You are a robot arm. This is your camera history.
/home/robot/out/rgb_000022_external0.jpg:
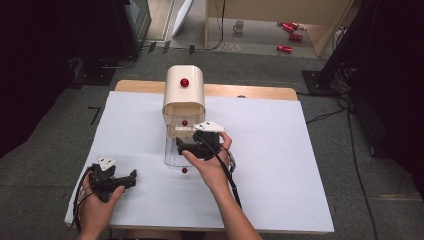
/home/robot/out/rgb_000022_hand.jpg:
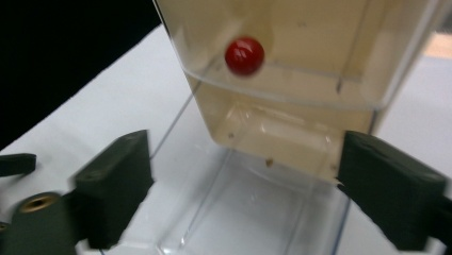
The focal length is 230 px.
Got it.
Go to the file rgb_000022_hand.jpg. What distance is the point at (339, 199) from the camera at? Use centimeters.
18.6
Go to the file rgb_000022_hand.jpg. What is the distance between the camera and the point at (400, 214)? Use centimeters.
6.4
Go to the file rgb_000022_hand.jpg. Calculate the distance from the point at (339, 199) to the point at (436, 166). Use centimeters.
8.3
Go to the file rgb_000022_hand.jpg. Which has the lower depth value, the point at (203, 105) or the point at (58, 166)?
point at (203, 105)
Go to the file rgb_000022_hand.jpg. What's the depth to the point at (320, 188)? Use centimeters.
19.4
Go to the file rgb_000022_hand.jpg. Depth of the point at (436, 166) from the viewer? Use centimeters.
18.6
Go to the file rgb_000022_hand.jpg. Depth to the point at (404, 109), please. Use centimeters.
22.5
